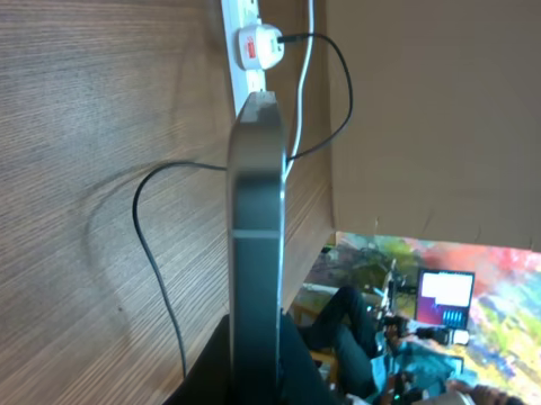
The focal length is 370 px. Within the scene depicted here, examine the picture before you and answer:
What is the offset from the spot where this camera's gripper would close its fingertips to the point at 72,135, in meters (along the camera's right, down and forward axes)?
(-0.147, -0.085, 0.178)

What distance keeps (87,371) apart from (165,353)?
0.10 meters

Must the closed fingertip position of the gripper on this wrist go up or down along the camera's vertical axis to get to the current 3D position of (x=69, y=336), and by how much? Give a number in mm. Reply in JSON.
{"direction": "down", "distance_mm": 74}

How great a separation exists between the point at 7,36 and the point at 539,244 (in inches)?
38.30

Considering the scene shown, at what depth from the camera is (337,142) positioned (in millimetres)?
893

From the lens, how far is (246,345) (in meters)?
0.06

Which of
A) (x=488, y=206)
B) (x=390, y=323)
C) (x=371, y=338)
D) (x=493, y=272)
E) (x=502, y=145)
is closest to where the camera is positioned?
(x=502, y=145)

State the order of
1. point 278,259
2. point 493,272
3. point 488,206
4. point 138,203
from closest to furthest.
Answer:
point 278,259
point 138,203
point 488,206
point 493,272

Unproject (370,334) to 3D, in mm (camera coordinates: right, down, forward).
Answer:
(480, 641, 1775)

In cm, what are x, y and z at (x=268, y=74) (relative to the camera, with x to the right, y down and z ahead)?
(-0.3, -19.5, 55.9)

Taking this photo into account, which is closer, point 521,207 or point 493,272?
point 521,207

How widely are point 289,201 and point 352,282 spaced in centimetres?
172.5

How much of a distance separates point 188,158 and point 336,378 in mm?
1569

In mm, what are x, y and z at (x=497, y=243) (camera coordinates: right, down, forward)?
(519, 94, 847)

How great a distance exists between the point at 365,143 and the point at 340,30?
0.25m

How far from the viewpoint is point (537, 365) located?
2.42 meters

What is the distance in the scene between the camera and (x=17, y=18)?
23.1cm

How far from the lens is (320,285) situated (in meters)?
2.28

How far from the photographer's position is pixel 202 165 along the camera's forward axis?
0.43m

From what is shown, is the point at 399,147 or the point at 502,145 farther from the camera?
the point at 399,147

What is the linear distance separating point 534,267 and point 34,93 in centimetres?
271.0

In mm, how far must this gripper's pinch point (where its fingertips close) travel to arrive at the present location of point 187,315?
359

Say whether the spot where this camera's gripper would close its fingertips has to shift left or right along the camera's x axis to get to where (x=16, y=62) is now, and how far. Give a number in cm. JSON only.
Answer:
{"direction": "left", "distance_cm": 16.3}

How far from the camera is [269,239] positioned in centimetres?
6.0

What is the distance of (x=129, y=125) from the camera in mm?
322

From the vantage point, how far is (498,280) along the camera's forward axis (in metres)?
2.35
